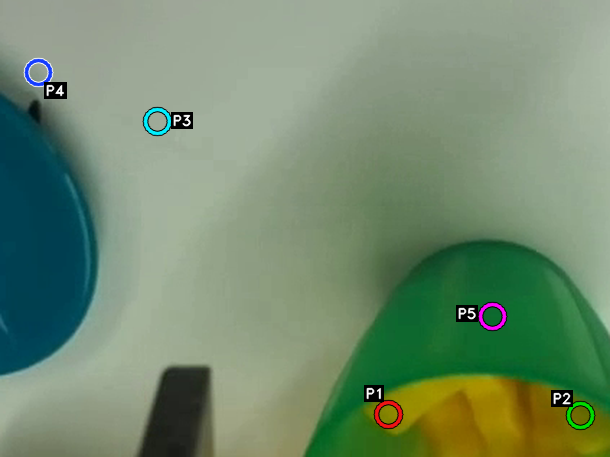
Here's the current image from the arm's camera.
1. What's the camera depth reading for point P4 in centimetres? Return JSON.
{"answer_cm": 26.3}
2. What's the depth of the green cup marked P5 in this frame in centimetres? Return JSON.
{"answer_cm": 21.3}
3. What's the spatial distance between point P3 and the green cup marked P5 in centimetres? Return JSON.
{"answer_cm": 10.1}
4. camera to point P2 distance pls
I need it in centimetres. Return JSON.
{"answer_cm": 24.1}
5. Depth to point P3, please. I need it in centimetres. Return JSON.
{"answer_cm": 26.5}
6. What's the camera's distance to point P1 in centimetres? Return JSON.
{"answer_cm": 25.1}
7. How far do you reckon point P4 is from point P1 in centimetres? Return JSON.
{"answer_cm": 12.0}
